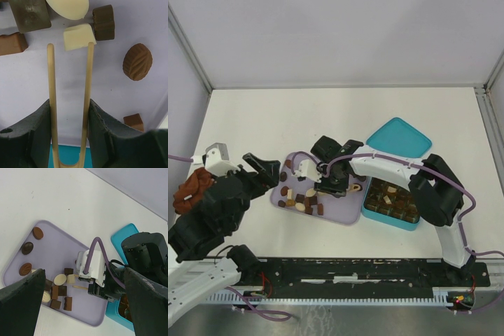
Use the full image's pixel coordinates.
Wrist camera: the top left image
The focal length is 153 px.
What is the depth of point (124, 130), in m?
0.073
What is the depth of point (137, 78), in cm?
15.2
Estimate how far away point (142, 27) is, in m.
0.141
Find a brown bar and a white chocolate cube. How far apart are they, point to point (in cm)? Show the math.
Brown bar: at (3, 45), depth ≈ 12.8 cm
White chocolate cube: at (78, 36), depth ≈ 12.2 cm
Difference across the image ≈ 6.3 cm
Depth difference = 12.8 − 12.2 = 0.6 cm
Total distance = √(difference across the image² + depth difference²) = √(6.3² + 0.6²) = 6.3 cm
